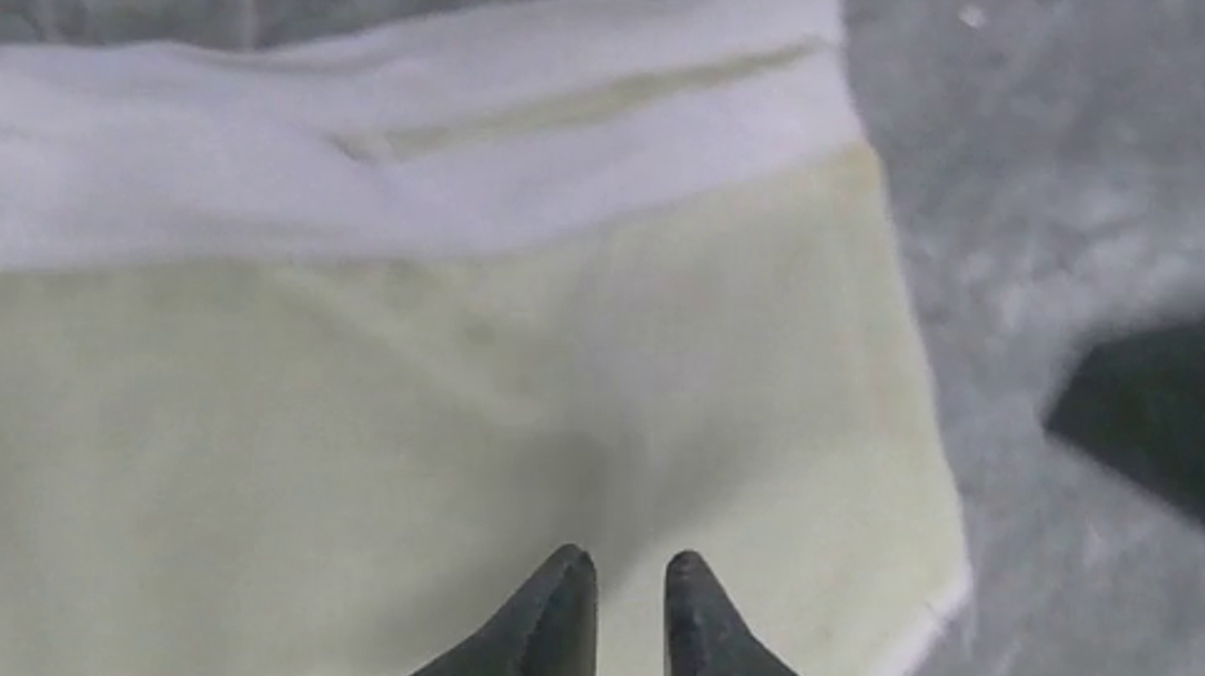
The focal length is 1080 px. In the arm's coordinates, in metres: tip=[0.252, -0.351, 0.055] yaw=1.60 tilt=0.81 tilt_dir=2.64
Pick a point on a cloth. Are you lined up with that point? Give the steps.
Cloth: pixel (375, 308)
Where the gripper would land if it went straight down: (544, 509)
Offset right in the picture ≈ -0.027 m
Offset up in the picture ≈ 0.034 m
Picture right, in the arm's axes = (cos(yaw), sin(yaw)) = (cos(1.60), sin(1.60)) = (-0.029, 1.000)
Picture up, in the arm's axes = (-sin(yaw), cos(yaw)) = (-1.000, -0.029)
Move = offset right · picture right + offset up · picture up = -0.027 · (-0.029, 1.000) + 0.034 · (-1.000, -0.029) = (-0.033, -0.028) m
New position = tip + move = (0.252, -0.351) + (-0.033, -0.028) = (0.219, -0.379) m
Length of the move = √((-0.033)² + (-0.028)²) = 0.043 m
Lined up (within 0.02 m)? 0.043 ≥ 0.02, so no
